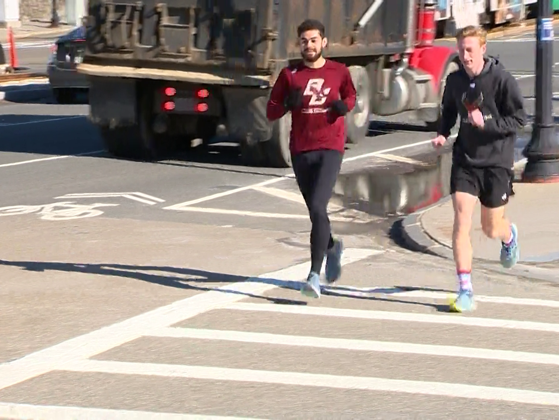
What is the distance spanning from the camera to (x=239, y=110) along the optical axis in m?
14.7

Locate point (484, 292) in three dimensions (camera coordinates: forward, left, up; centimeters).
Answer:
(829, -144, -58)

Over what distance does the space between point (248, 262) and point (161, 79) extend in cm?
590

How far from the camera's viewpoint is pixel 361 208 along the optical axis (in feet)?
39.9

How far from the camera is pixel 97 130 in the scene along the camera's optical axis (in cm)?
1952

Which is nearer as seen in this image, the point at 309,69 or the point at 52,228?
the point at 309,69

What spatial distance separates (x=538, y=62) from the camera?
42.6ft

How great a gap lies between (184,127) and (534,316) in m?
9.19

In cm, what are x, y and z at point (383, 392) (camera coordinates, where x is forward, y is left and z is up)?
(588, -52, -91)

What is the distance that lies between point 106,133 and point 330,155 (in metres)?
8.50

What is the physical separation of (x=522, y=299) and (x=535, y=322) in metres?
0.74

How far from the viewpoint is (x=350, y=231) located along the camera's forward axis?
10885mm

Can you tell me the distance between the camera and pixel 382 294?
27.0 feet

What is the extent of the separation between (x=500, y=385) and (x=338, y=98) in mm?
2682

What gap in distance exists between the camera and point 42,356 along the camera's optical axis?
22.2 feet

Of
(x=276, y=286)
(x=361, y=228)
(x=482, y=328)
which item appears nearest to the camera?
(x=482, y=328)

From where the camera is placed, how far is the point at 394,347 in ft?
22.2

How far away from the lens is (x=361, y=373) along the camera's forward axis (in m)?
6.24

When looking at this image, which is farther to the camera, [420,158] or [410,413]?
[420,158]

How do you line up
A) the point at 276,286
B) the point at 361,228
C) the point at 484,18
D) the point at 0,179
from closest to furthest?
the point at 276,286
the point at 361,228
the point at 0,179
the point at 484,18

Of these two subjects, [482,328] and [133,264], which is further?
[133,264]

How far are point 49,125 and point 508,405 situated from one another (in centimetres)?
1586

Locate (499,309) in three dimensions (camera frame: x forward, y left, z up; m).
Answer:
(7.72, -1.43, -0.65)
